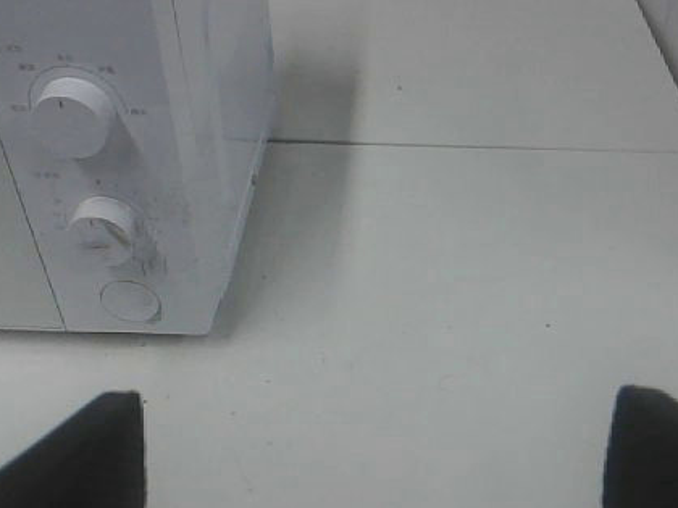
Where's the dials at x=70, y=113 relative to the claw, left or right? left
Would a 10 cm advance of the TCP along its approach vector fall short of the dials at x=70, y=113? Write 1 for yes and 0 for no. 1
